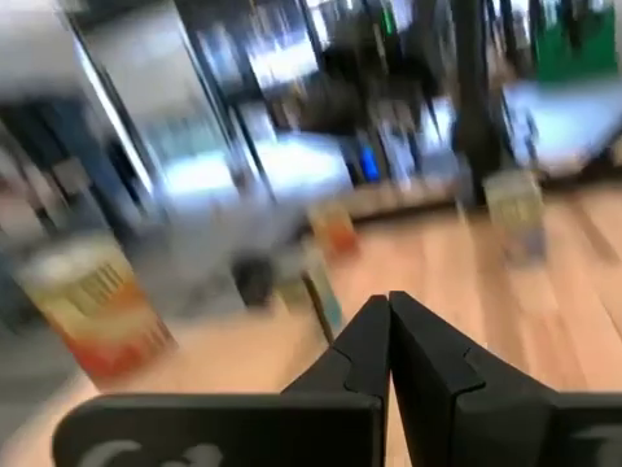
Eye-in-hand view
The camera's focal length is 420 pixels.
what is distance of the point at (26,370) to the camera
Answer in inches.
99.4 inches
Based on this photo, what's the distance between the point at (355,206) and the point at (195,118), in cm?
401.6 centimeters
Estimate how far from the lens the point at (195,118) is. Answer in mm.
4494 millimeters
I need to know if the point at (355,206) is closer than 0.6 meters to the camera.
No
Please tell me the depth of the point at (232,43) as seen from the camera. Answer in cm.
417.2 centimeters
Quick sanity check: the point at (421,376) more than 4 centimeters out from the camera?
Yes
